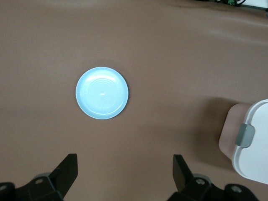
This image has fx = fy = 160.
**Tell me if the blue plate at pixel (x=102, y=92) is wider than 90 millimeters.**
yes

